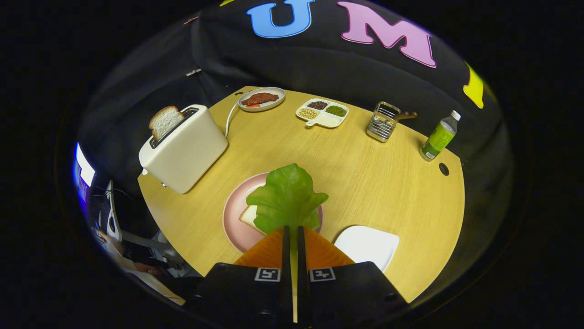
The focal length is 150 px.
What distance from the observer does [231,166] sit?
0.373 meters

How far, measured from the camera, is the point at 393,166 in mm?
343

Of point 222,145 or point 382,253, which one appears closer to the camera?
point 382,253

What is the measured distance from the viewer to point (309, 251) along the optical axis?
0.320 ft

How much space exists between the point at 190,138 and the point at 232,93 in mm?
571

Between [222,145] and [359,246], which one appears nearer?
[359,246]

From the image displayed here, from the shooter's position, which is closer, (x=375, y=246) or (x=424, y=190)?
(x=375, y=246)

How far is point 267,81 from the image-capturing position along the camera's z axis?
65.1 centimetres

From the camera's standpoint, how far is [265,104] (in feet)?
1.749

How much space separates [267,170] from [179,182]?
0.762ft

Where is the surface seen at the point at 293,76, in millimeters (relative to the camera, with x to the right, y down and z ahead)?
(-14, -497, 563)

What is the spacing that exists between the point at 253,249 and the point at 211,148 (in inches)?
13.27

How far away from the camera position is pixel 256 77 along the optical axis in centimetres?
65.0

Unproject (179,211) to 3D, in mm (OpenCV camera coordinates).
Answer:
(-316, 128, 298)

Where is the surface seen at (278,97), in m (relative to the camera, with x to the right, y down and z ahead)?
(-0.076, -0.350, 0.551)

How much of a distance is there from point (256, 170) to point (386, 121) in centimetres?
39.1

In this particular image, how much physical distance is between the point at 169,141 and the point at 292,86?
613 millimetres

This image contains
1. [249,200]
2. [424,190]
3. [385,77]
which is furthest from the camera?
[385,77]

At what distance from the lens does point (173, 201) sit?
0.317m

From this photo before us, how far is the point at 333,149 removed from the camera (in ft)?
1.276

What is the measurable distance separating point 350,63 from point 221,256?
0.773 m

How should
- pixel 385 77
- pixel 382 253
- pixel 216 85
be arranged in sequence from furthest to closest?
pixel 216 85, pixel 385 77, pixel 382 253

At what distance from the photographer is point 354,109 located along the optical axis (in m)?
0.500
